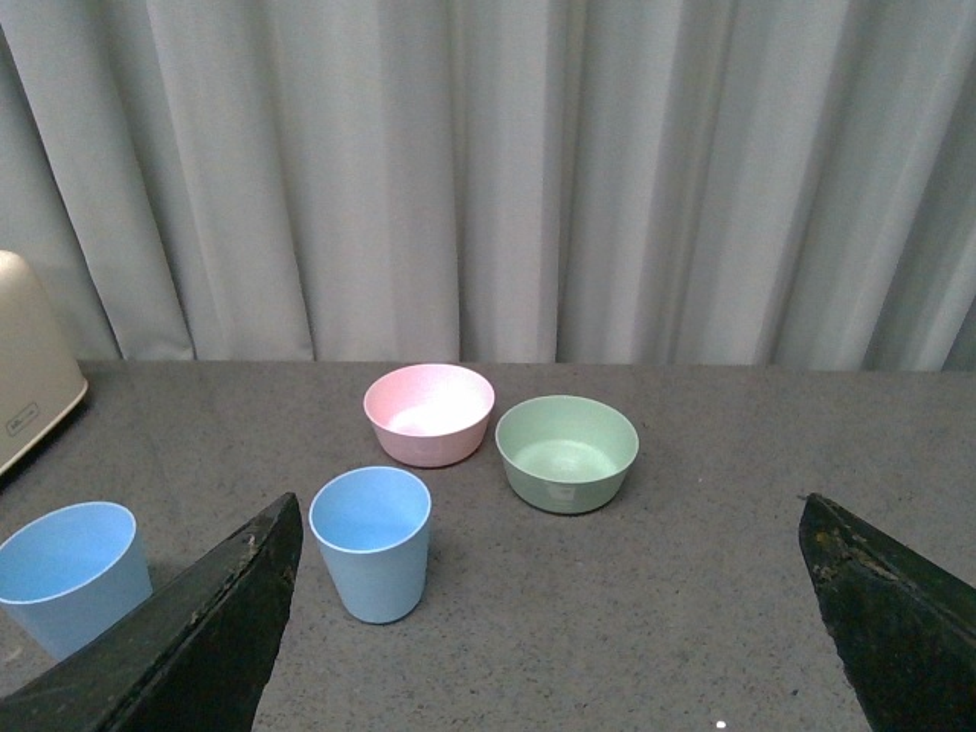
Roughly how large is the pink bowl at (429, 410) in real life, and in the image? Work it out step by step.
Physical span ~ 11.2 cm
Edge pixels: (371, 421), (489, 409)
Span in pixels = sqrt((489 - 371)**2 + (421 - 409)**2) = 119 px
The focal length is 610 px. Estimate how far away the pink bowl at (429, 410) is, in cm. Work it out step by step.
Distance = focal length * physical span / span in pixels = 610 * 11.2 / 119 = 57.4 cm
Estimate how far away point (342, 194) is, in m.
0.619
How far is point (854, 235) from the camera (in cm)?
65.4
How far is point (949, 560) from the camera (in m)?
0.455
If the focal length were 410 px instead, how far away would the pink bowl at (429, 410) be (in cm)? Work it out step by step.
Distance = focal length * physical span / span in pixels = 410 * 11.2 / 119 = 38.6 cm
